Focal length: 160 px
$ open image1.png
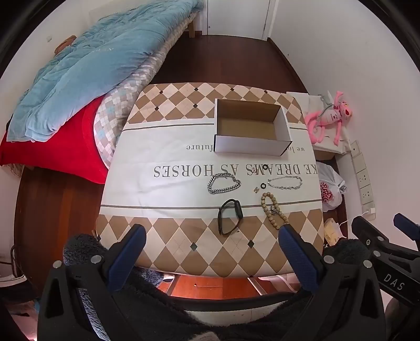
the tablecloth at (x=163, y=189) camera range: 35.9 cm
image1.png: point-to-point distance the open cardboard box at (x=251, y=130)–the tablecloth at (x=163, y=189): 27.8 cm
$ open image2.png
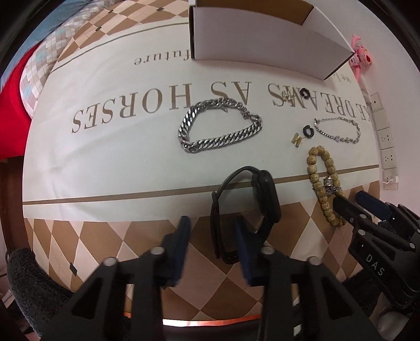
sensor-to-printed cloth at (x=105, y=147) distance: 12.9 cm
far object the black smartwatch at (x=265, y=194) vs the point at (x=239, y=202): The point at (x=239, y=202)
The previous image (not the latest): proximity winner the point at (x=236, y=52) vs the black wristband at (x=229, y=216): The black wristband at (x=229, y=216)
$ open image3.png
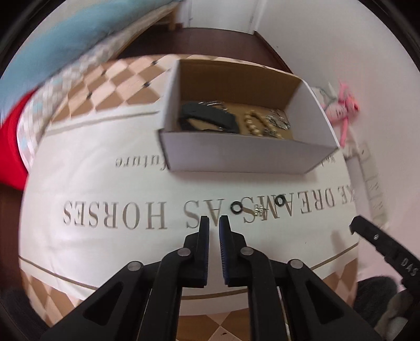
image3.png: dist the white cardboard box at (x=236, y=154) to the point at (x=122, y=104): 19.8 cm
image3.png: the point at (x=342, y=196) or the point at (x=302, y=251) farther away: The point at (x=342, y=196)
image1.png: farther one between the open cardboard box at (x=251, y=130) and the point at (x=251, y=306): The open cardboard box at (x=251, y=130)
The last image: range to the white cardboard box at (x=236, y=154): 14.6 cm
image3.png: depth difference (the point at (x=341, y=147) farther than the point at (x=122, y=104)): 36.2 cm
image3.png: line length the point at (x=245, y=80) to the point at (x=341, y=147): 68.9 cm
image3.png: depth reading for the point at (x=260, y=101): 22.0 cm
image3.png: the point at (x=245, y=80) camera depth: 18.6 cm
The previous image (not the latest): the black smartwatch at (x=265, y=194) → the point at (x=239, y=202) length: 3.4 cm
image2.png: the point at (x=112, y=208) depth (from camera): 12.6 cm
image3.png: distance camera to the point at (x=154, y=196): 16.3 cm
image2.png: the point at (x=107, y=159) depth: 12.8 cm
